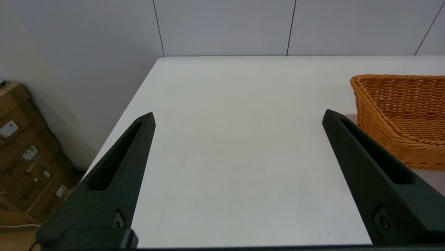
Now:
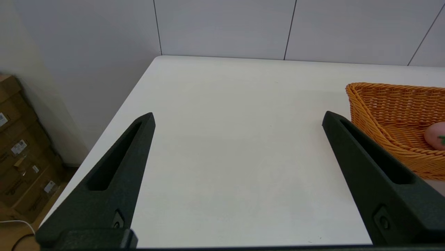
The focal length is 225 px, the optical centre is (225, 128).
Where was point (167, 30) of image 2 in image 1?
[168, 32]
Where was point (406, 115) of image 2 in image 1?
[414, 106]
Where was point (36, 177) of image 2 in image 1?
[48, 182]
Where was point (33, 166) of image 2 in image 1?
[44, 172]
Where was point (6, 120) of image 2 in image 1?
[16, 127]
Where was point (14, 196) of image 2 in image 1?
[27, 201]
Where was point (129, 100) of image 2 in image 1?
[133, 103]
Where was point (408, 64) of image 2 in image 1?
[415, 53]
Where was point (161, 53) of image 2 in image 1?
[163, 54]
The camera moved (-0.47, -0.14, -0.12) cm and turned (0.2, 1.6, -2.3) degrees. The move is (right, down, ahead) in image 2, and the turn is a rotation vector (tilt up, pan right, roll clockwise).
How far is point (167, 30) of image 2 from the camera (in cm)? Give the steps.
In image 1: (168, 32)
Lens distortion: small
Without the rotation = (168, 32) rotated by (-0.2, -1.6, 2.3) degrees = (165, 30)
Parallax in x = 165 - 167 = -2 px, too small to triangulate
Estimated depth ≈ 65.6 cm
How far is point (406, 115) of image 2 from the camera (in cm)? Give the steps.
In image 1: (414, 106)
Lens distortion: small
Without the rotation = (414, 106) rotated by (-0.2, -1.6, 2.3) degrees = (404, 115)
Parallax in x = 404 - 406 = -2 px, too small to triangulate
Estimated depth ≈ 45.0 cm
